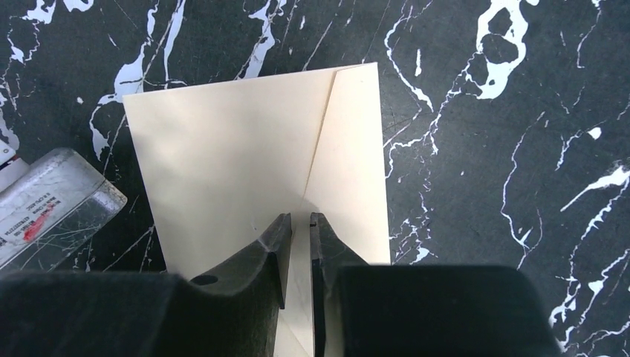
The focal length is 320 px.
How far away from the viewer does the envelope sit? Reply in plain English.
Close to 14 cm.
